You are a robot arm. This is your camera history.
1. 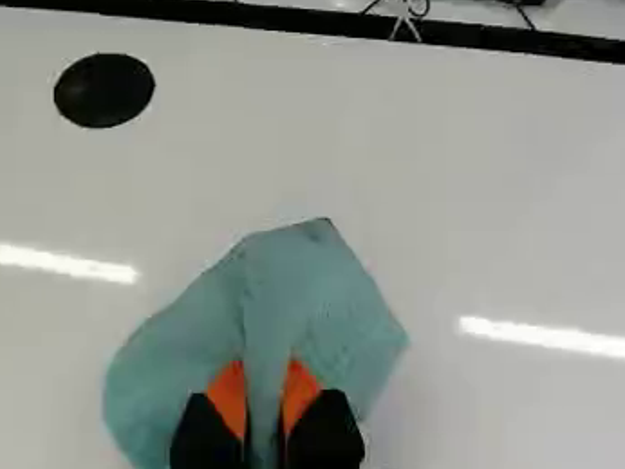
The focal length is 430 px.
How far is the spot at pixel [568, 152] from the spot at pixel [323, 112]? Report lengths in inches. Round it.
About 8 inches
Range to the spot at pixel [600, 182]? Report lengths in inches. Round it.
About 15 inches
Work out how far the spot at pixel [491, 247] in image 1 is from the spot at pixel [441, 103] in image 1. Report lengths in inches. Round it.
About 6 inches
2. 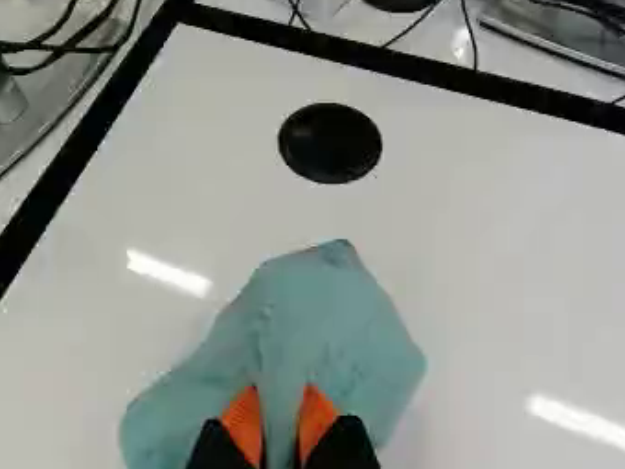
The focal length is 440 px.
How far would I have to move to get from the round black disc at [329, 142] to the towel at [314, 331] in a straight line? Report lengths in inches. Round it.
About 10 inches
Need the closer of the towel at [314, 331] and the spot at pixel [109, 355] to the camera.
The towel at [314, 331]
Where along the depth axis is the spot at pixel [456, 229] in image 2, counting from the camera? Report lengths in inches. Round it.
About 14 inches
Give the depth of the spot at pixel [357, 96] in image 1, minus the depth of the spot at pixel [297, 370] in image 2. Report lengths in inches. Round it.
10 inches
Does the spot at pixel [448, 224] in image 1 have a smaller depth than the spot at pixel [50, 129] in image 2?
Yep
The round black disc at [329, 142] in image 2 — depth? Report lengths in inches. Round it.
About 16 inches
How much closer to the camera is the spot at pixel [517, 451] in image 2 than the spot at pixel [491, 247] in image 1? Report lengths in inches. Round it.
3 inches
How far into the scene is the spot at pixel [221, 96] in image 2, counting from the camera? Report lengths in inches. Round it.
About 16 inches
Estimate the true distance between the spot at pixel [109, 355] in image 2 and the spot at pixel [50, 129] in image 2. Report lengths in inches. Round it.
About 11 inches
